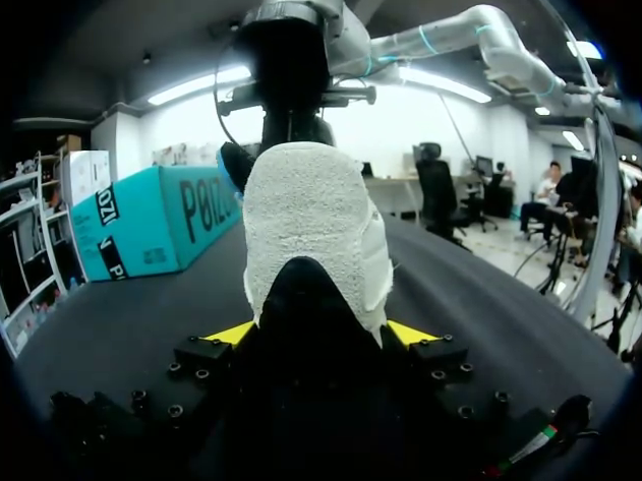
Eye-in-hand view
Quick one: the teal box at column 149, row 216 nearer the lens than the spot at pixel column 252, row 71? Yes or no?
no
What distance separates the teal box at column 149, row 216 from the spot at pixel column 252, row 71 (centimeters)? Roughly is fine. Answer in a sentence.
The spot at pixel column 252, row 71 lies at a distance from the teal box at column 149, row 216 of about 23 centimeters.
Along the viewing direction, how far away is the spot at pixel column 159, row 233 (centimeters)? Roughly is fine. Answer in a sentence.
The distance between the lens and the spot at pixel column 159, row 233 is 24 centimeters.
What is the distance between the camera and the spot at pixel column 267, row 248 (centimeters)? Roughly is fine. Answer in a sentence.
The spot at pixel column 267, row 248 is at a depth of 9 centimeters.
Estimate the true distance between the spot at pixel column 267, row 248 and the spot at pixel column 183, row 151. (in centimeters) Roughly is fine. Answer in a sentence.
The spot at pixel column 267, row 248 and the spot at pixel column 183, row 151 sit about 356 centimeters from each other.
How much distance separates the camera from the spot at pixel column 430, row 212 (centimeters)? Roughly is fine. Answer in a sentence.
Along the camera's viewing axis, the spot at pixel column 430, row 212 is 180 centimeters out.
